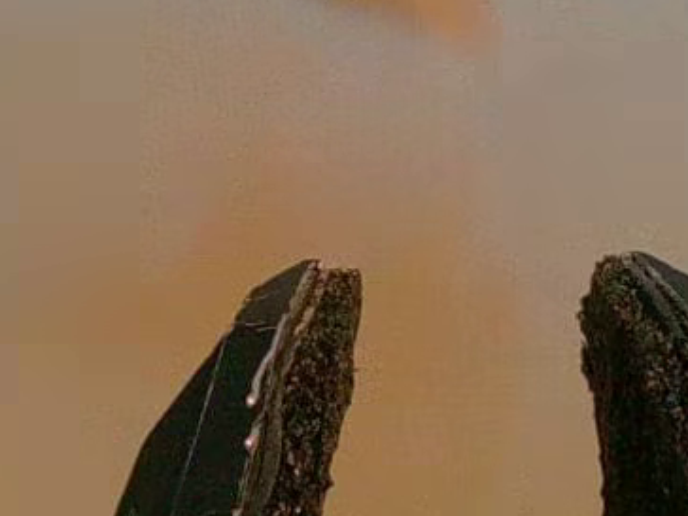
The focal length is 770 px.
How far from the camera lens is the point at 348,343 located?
0.349 ft

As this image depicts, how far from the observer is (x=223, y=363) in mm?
86

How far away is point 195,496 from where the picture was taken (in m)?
0.073

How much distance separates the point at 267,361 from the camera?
86 millimetres

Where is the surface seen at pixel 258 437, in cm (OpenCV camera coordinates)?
(-0.8, 1.7, 7.7)

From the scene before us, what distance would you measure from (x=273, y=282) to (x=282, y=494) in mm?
31

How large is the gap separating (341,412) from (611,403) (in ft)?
0.112

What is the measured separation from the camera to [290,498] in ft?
0.266

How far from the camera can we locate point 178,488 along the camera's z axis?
73 millimetres

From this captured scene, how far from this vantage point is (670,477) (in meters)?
0.077

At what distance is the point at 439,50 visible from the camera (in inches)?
6.55

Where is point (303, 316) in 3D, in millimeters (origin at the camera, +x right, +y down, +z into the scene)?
(-5, 7, 94)

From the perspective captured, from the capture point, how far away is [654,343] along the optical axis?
0.280 feet

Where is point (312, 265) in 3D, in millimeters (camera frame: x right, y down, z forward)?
(-4, 1, 101)
